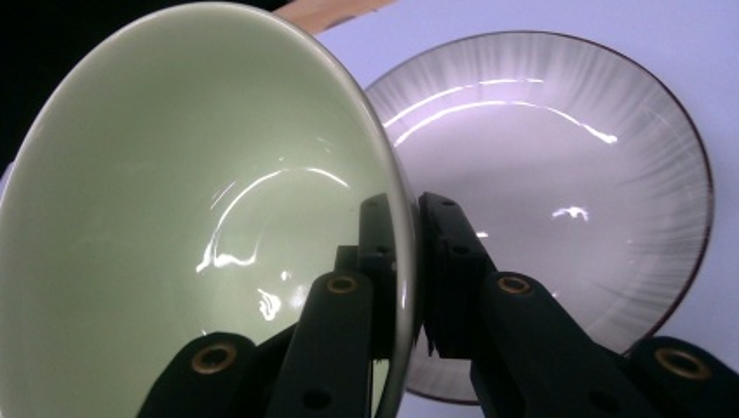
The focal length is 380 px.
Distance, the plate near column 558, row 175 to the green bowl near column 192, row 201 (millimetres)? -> 177 millimetres.
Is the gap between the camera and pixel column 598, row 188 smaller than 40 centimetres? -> Yes.
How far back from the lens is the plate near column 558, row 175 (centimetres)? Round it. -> 18 centimetres.
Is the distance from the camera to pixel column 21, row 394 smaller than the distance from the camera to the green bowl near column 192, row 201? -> Yes.
